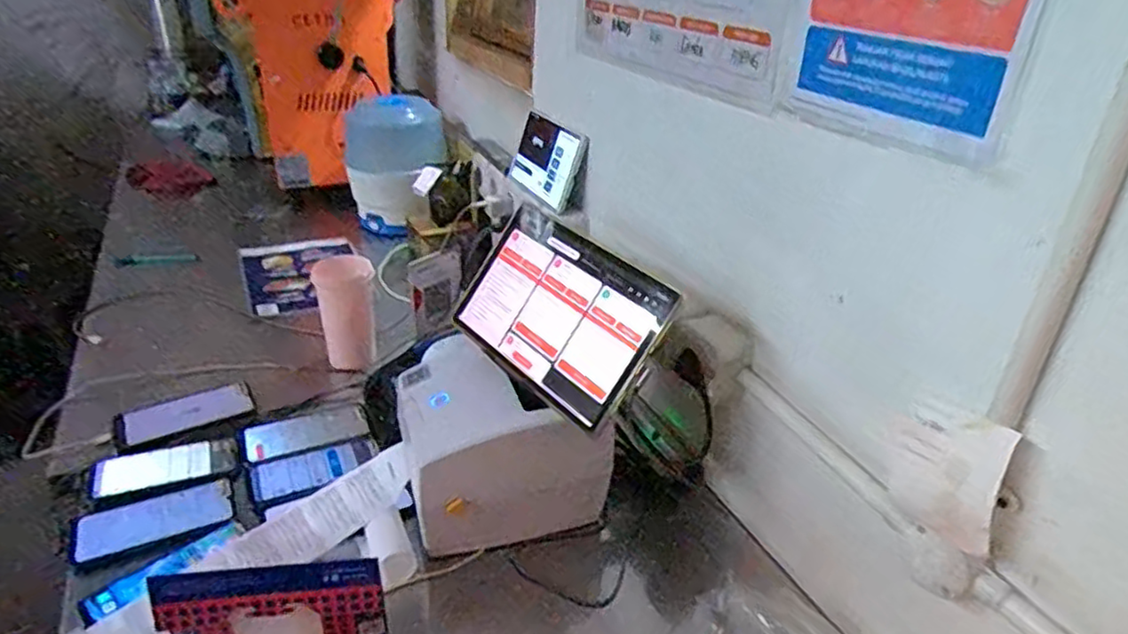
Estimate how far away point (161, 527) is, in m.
0.77
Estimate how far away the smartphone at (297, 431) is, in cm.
91.5
